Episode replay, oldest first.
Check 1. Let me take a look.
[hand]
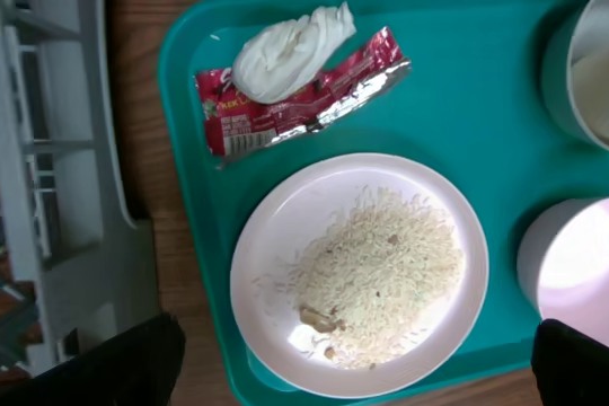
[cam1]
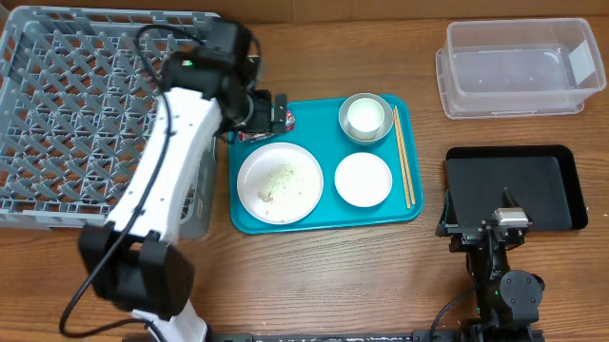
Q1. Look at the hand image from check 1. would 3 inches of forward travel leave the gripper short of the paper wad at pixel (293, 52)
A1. Yep.

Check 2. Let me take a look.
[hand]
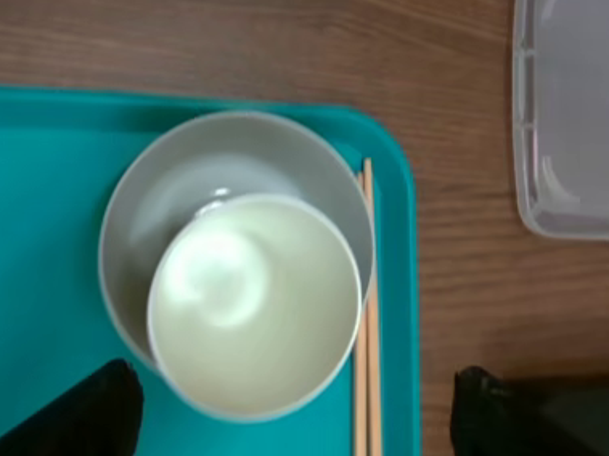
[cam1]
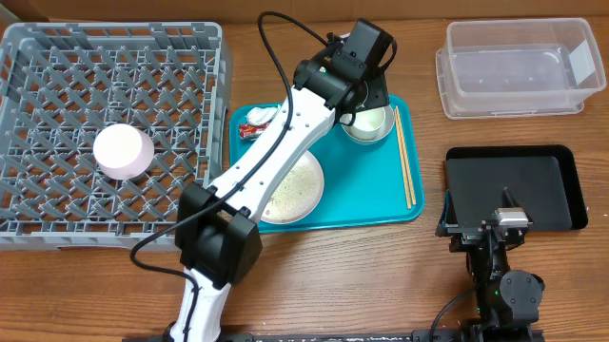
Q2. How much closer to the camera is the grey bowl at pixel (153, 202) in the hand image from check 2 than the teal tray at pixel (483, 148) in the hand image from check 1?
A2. 2.0 inches.

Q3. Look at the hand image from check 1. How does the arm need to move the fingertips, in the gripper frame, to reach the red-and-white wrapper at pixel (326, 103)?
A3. Left 0.8 inches / up 1.1 inches / forward 6.4 inches.

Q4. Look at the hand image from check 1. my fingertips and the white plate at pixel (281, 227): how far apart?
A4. 6.5 inches.

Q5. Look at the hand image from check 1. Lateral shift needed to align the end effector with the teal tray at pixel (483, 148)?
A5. Right 3.7 inches.

